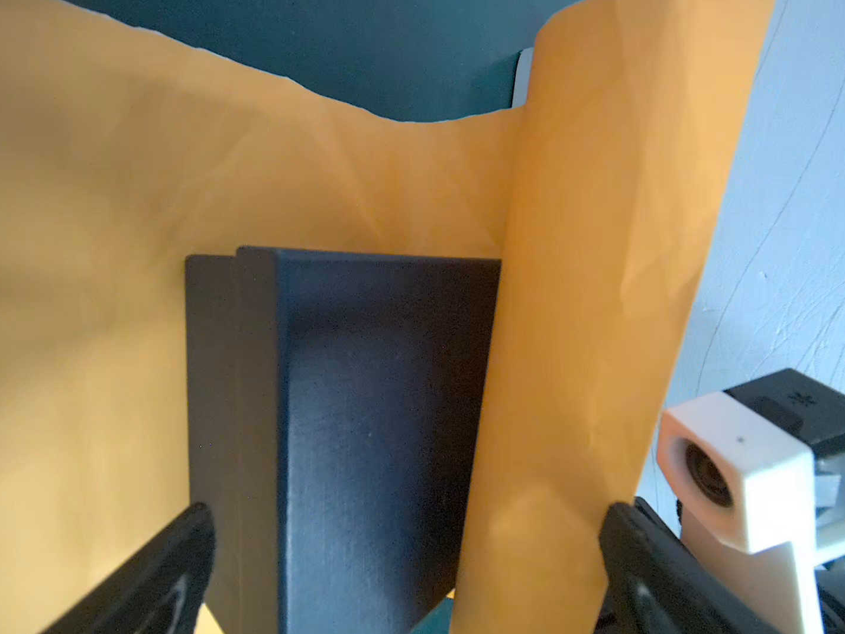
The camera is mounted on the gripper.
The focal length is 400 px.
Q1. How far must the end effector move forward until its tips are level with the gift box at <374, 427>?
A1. Depth-wise, along the approach, the gift box at <374, 427> lies in front of the fingers by 0.025 m.

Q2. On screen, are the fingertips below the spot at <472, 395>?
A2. Yes.

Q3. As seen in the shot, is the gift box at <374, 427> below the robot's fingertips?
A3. No.

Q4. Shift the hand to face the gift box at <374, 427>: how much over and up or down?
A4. The lateral and vertical move bringing the gripper in line with the gift box at <374, 427> is 0.010 m to the left and 0.008 m up.

